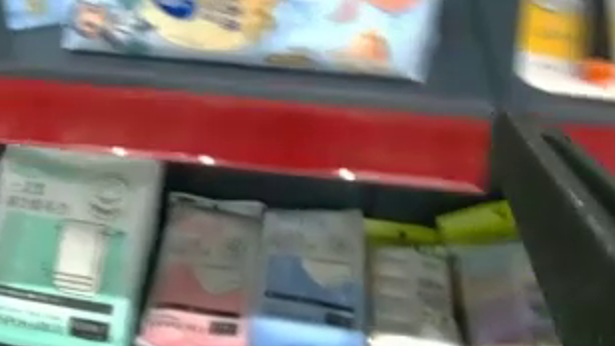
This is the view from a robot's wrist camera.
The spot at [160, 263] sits 708 mm from the camera.
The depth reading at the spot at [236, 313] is 674 mm.
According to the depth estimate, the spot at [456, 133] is 358 mm from the camera.
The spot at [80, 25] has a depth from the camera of 339 mm.
